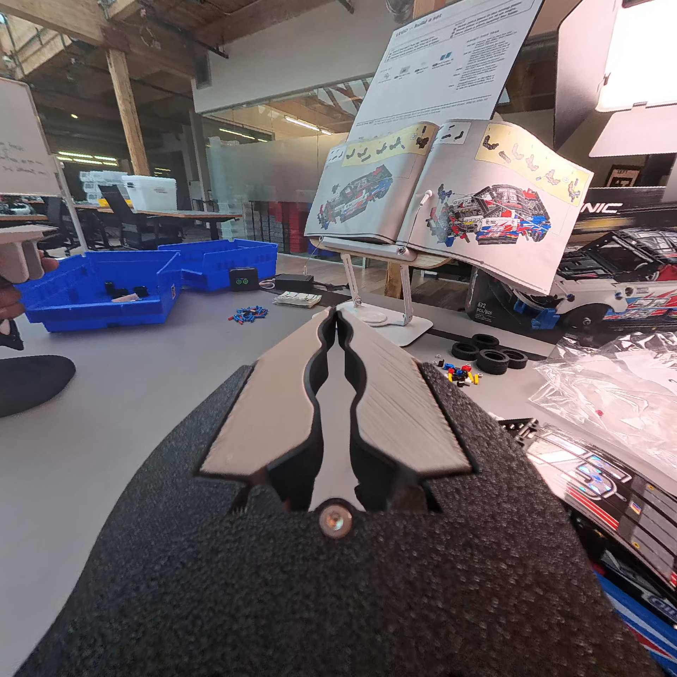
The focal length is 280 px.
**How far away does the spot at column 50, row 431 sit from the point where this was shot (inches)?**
11.8 inches

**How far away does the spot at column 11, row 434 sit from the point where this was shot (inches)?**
11.6 inches

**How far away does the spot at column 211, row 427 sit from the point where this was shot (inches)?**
2.9 inches

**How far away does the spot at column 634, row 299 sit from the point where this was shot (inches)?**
17.0 inches

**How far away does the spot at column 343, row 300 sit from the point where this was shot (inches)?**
29.2 inches

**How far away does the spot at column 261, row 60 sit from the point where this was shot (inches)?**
167.3 inches

